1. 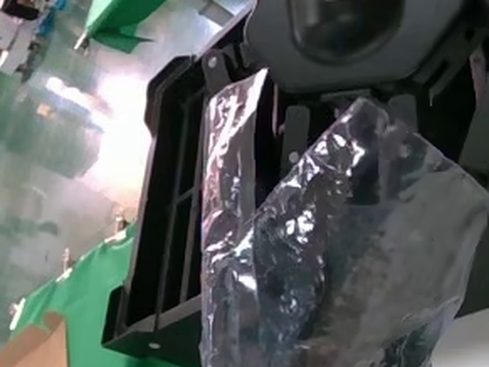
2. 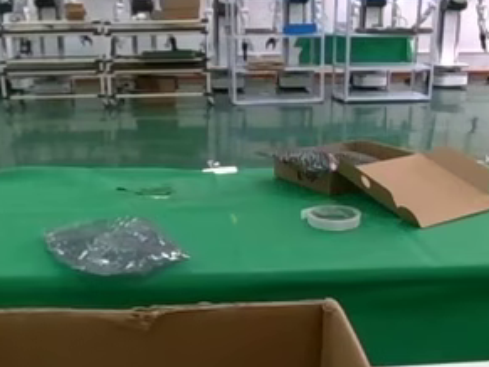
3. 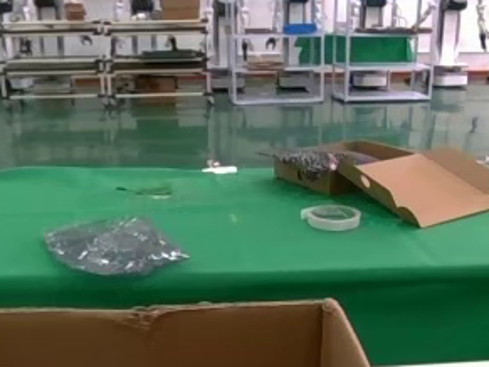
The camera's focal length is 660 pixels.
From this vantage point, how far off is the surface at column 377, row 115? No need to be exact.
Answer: 623 cm
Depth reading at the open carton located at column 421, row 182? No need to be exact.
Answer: 120 cm
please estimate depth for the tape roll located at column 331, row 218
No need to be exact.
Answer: 110 cm
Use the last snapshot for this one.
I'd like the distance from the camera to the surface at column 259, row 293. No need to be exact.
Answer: 88 cm
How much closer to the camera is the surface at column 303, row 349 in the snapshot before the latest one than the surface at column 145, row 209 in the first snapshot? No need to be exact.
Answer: 29 cm
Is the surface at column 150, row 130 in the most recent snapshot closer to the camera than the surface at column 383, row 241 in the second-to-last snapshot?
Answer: No
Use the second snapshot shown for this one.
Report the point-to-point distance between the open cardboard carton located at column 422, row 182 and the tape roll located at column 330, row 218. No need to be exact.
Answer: 21 cm
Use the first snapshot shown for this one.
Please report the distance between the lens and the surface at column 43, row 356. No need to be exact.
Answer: 118 cm
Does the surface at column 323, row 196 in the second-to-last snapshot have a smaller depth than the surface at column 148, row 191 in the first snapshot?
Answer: No
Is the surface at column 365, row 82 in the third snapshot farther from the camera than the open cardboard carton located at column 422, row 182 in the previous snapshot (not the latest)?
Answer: Yes
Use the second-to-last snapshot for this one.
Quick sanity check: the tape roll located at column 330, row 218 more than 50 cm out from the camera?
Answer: Yes
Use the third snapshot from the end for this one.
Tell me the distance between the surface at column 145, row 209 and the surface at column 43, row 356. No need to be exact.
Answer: 64 cm
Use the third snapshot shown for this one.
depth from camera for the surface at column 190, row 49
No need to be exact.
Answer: 670 cm
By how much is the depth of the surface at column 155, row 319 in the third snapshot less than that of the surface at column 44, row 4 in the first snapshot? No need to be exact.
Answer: 579 cm
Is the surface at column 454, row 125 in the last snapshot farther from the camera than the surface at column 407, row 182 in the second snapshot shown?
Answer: Yes
